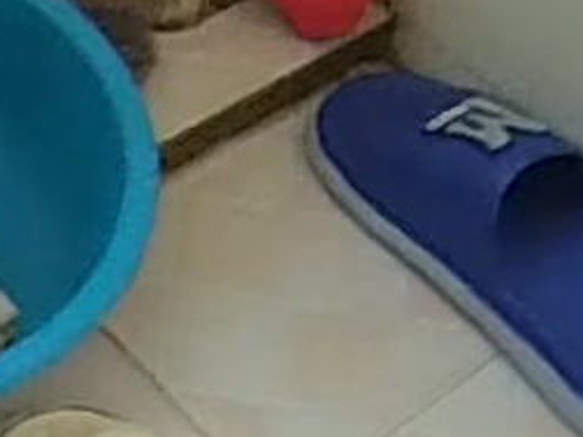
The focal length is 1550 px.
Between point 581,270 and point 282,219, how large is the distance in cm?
18.4

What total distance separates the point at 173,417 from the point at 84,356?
0.208ft

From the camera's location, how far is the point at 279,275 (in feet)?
3.206

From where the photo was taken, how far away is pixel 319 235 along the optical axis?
997 millimetres

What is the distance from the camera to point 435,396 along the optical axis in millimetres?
952

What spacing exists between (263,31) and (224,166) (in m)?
0.114

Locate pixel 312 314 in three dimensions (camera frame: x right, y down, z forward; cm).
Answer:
(1.3, 5.9, 96.7)

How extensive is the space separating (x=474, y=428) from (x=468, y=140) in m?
0.175

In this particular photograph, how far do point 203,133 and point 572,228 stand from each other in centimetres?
23.6

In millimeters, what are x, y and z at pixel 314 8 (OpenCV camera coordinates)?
(14, -139, 1052)

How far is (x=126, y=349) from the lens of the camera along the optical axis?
0.925m

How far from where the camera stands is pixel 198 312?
94.8 cm

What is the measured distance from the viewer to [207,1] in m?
1.084

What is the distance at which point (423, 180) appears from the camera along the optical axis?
0.995m

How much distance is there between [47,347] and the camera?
77.7cm

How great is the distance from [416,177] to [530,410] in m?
0.159

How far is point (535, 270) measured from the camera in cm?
97.7

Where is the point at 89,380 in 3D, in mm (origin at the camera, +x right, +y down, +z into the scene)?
(-118, 95, 910)
